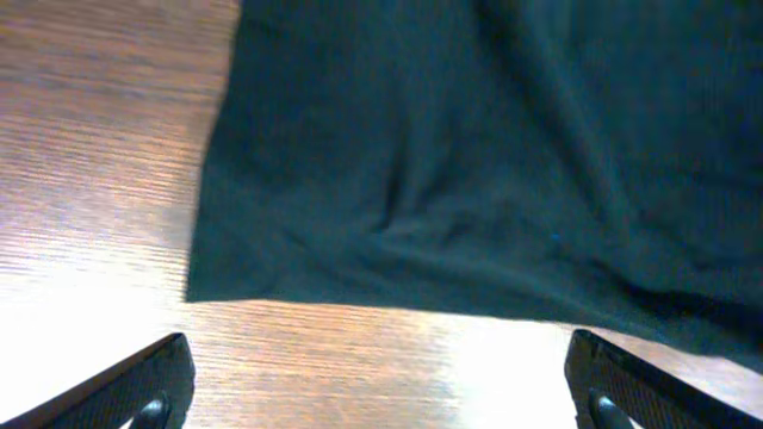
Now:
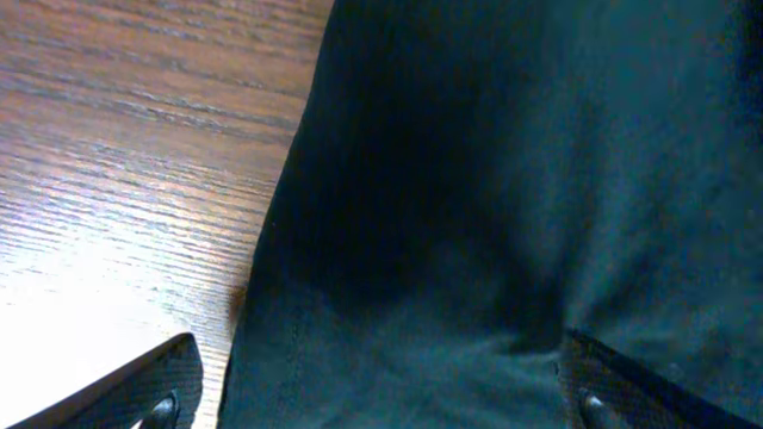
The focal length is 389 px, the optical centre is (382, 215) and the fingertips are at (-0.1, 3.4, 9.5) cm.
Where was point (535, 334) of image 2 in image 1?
[392, 215]
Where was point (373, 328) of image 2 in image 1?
[283, 211]
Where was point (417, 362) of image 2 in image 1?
[314, 238]
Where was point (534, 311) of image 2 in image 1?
[389, 200]
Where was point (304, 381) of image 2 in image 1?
[240, 253]
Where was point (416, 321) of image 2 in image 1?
[310, 206]
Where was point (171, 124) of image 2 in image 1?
[143, 99]
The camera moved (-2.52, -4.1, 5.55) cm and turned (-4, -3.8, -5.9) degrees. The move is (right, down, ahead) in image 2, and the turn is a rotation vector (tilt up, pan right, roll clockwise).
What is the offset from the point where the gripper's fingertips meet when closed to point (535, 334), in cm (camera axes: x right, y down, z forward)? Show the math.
Match in image 1: (392, 215)
Lens distortion: small
With the camera's turn undone = (392, 215) rotated by (4, 3.8, 5.9) degrees = (419, 190)
Shift in y = 190 - 334 = -144 px
Pixels from centre = 190 - 215 = -25 px
Depth = (focal length * move down - pixels from centre * move ahead) / shift = (389 * (-4.1) - (-25) * 5.55) / (-144) = (-1594.9 - (-138.75)) / (-144) = -1456.15 / (-144) = 10.1 cm
Right of the camera = (x - centre x) * depth / focal length = (535 - 382) * 10.1 / 389 = 4.0 cm
Down from the camera = (y - centre y) * depth / focal length = (334 - 215) * 10.1 / 389 = 3.1 cm
From the fingertips = (right, down, depth) - fingertips = (4.0, 3.1, 10.1) - (-0.1, 3.4, 9.5) = (4.1, -0.3, 0.6) cm
Between the fingers? maybe
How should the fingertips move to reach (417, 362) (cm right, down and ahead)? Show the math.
Match in image 1: (314, 238)
Lens distortion: small
With the camera's turn undone = (314, 238) rotated by (4, 3.8, 5.9) degrees = (340, 205)
Shift in y = 205 - 362 = -157 px
Pixels from centre = 205 - 215 = -10 px
Depth = (focal length * move down - pixels from centre * move ahead) / shift = (389 * (-4.1) - (-10) * 5.55) / (-157) = (-1594.9 - (-55.5)) / (-157) = -1539.4 / (-157) = 9.8 cm
Right of the camera = (x - centre x) * depth / focal length = (417 - 382) * 9.8 / 389 = 0.9 cm
Down from the camera = (y - centre y) * depth / focal length = (362 - 215) * 9.8 / 389 = 3.7 cm
From the fingertips = (right, down, depth) - fingertips = (0.9, 3.7, 9.8) - (-0.1, 3.4, 9.5) = (1.0, 0.3, 0.3) cm
Between the fingers? yes
